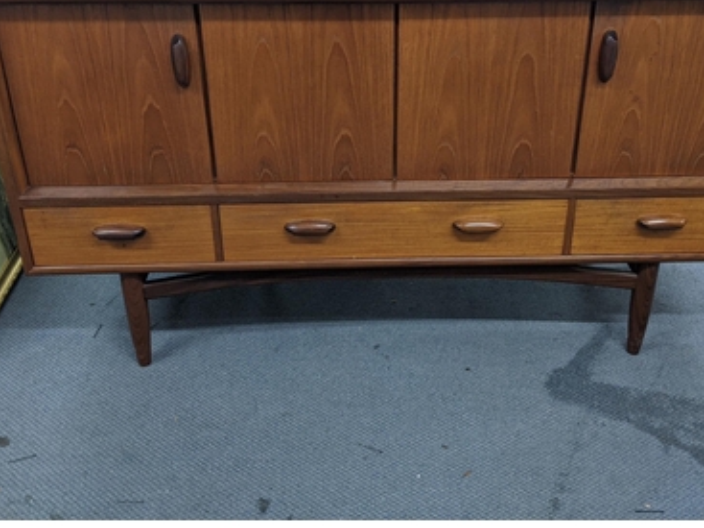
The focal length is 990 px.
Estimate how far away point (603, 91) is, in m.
1.816
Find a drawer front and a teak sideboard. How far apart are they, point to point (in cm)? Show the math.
Drawer front: at (390, 231), depth: about 191.9 cm
Teak sideboard: at (384, 106), depth: about 181.5 cm
Offset across the image: about 23.5 cm
Depth offset = 191.9 - 181.5 = 10.4 cm
Straight-line distance = sqrt(offset across the image^2 + depth offset^2) = sqrt(23.5^2 + 10.4^2) = 25.7 cm
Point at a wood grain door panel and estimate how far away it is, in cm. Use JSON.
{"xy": [104, 93], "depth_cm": 177.7}
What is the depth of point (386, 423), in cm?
206.2
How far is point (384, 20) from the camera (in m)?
1.741
